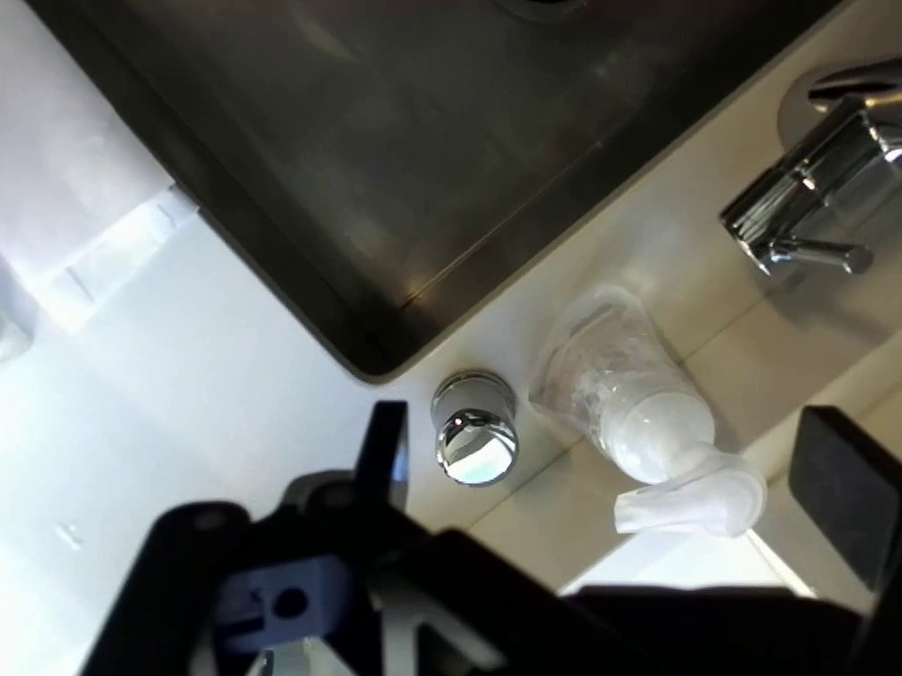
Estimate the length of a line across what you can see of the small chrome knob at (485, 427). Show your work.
Physical size ≈ 3.6 cm
Edges: (437, 431), (512, 425)
Apparent size = √((512 - 437)² + (431 - 425)²) = 75 px
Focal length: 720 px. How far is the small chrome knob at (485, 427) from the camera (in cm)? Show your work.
Depth = focal length × physical size / apparent size = 720 × 3.6 / 75 = 34.6 cm
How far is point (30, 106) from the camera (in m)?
0.311
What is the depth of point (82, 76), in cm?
31.7
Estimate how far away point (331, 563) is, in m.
0.107
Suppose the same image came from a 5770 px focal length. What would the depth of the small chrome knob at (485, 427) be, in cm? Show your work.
Depth = focal length × physical size / apparent size = 5770 × 3.6 / 75 = 277.0 cm
